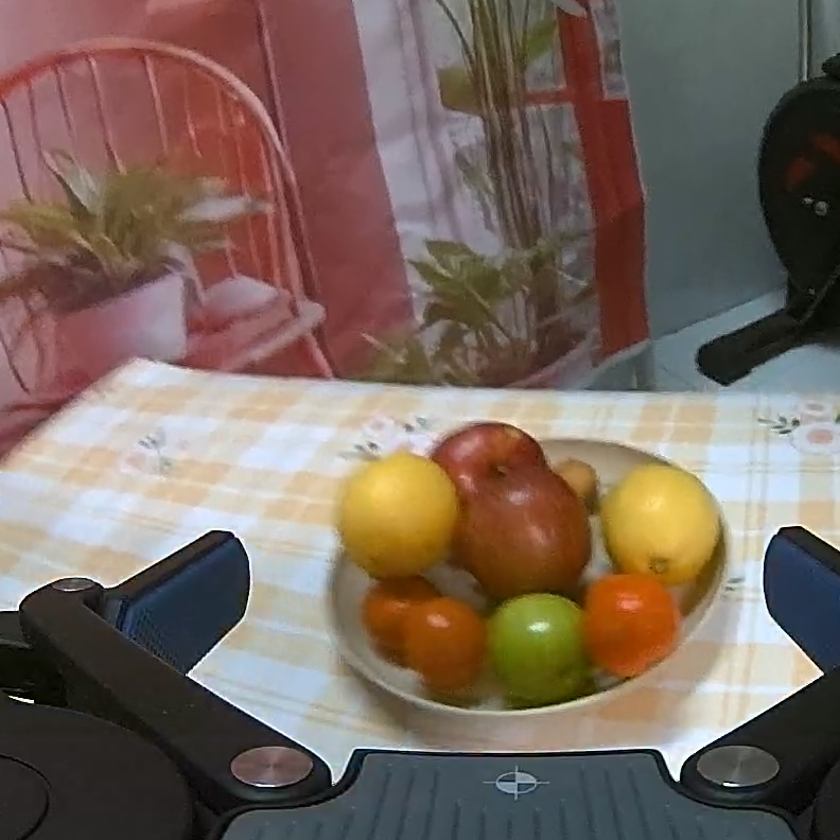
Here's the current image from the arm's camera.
the green fruit at pixel (534,634) how wide
(Unit: centimetres) 3.9 cm wide.
Quick check: width of the tangerine at pixel (634,619) (centimetres)? I'd say 4.1 cm.
I'd like to know the width of the yellow lemon at pixel (398,505). (Unit: centimetres) Maybe 5.8 cm.
What depth does the camera see the plate at pixel (480,705) at (centimetres)? About 32.1 cm.
What is the depth value of the tangerine at pixel (634,619) (centimetres)? Looks like 31.2 cm.
